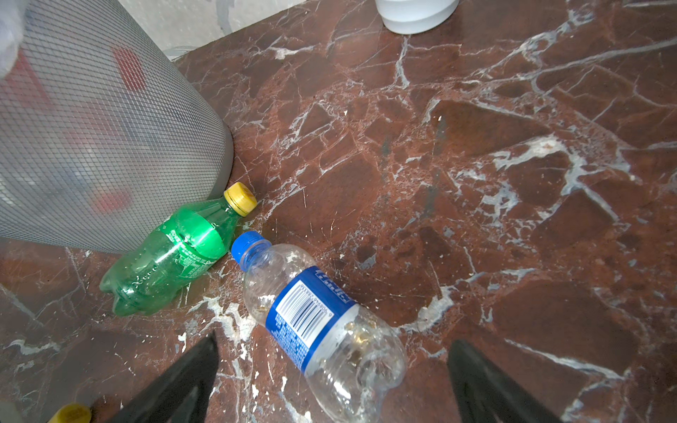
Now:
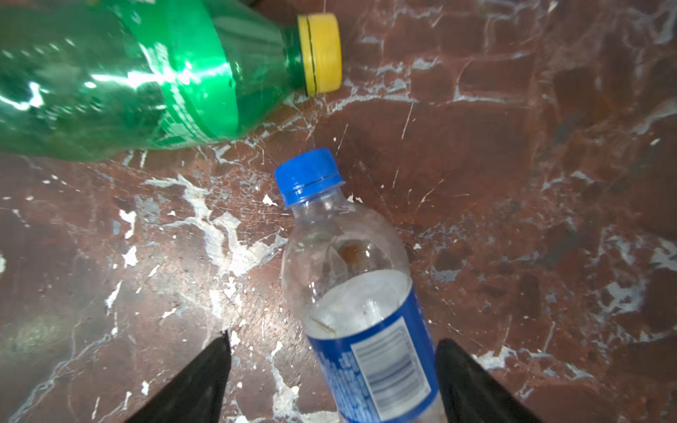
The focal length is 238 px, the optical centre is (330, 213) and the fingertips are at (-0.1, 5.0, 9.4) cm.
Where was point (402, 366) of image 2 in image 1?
[307, 306]
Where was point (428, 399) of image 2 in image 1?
[332, 321]
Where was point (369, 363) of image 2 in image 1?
[287, 314]
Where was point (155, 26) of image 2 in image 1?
[171, 225]
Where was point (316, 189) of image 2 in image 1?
[247, 248]
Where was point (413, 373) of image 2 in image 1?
[316, 307]
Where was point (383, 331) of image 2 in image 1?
[289, 291]
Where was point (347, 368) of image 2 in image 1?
[280, 326]
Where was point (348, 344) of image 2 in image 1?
[274, 309]
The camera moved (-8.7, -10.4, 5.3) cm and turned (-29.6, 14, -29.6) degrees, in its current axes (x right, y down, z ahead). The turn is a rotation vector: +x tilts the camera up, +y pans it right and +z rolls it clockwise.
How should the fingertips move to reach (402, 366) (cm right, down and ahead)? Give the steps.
Match in image 1: (307, 306)
Lens distortion: small
Without the rotation = (307, 306) rotated by (29.6, -14, 29.6) degrees = (236, 146)
Shift in y = 146 - 366 = -220 px
Pixels from centre = 146 - 213 = -67 px
Depth = (focal length * move down - pixels from centre * move ahead) / shift = (238 * (-10.4) - (-67) * 5.3) / (-220) = (-2475.2 - (-355.1)) / (-220) = -2120.1 / (-220) = 9.6 cm
Right of the camera ≈ 3.0 cm
Down from the camera ≈ 5.8 cm
From the fingertips = (right, down, depth) - fingertips = (3.0, 5.8, 9.6) - (-0.1, 5.0, 9.4) = (3.1, 0.8, 0.2) cm
Between the fingers? maybe
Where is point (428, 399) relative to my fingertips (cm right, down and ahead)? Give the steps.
Match in image 1: (332, 321)
Lens distortion: small
Without the rotation = (332, 321) rotated by (29.6, -14, 29.6) degrees = (255, 170)
Shift in y = 170 - 399 = -229 px
Pixels from centre = 170 - 213 = -43 px
Depth = (focal length * move down - pixels from centre * move ahead) / shift = (238 * (-10.4) - (-43) * 5.3) / (-229) = (-2475.2 - (-227.9)) / (-229) = -2247.3 / (-229) = 9.8 cm
Right of the camera ≈ 4.1 cm
Down from the camera ≈ 7.2 cm
From the fingertips = (right, down, depth) - fingertips = (4.1, 7.2, 9.8) - (-0.1, 5.0, 9.4) = (4.2, 2.2, 0.4) cm
Between the fingers? no
